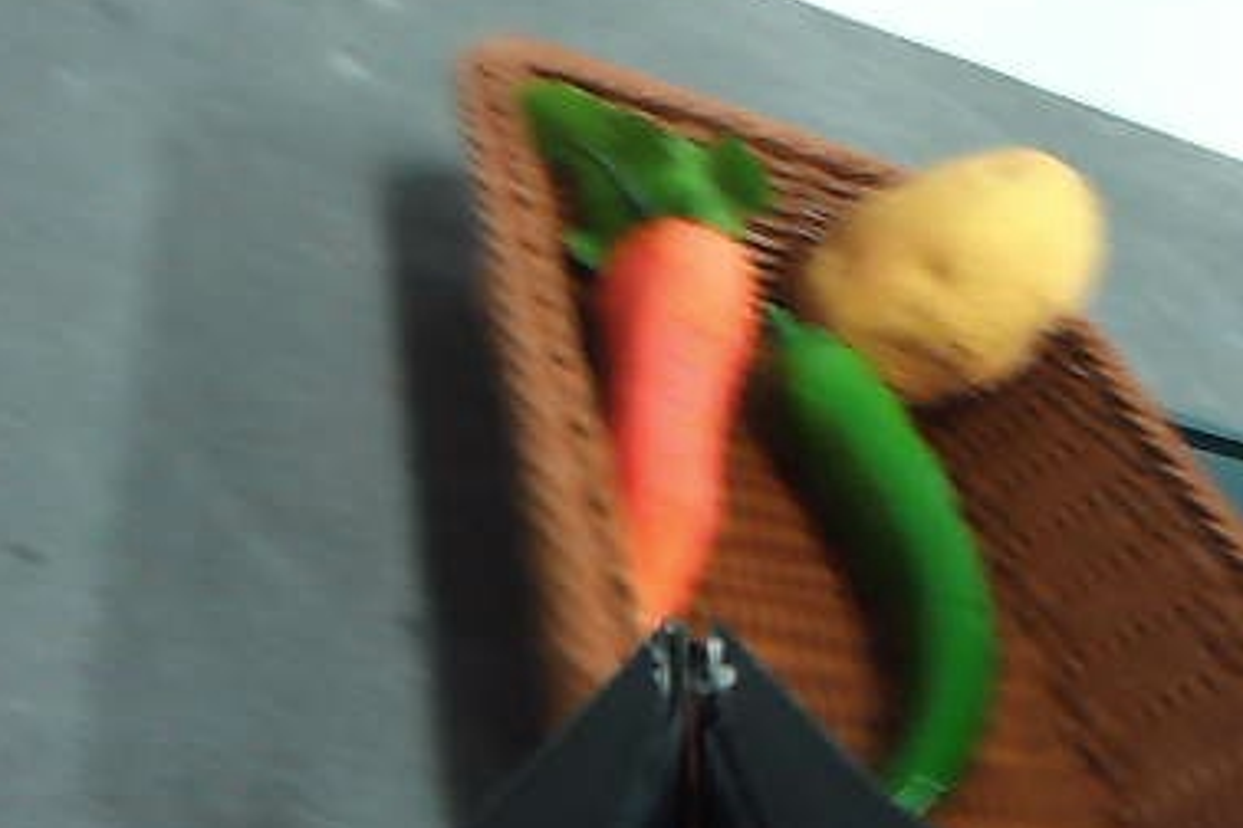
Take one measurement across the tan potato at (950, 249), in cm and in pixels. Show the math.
True size ~ 6.4 cm
Edges: (891, 181), (1037, 350)
Size in pixels = sqrt((1037 - 891)**2 + (350 - 181)**2) = 223 px
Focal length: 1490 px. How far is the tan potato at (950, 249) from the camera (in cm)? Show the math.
Distance = focal length * true size / size in pixels = 1490 * 6.4 / 223 = 42.8 cm
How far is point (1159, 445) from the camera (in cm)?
38.9
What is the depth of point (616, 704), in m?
0.112
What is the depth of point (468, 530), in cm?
33.5
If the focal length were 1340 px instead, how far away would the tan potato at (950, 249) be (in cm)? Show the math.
Distance = focal length * true size / size in pixels = 1340 * 6.4 / 223 = 38.5 cm
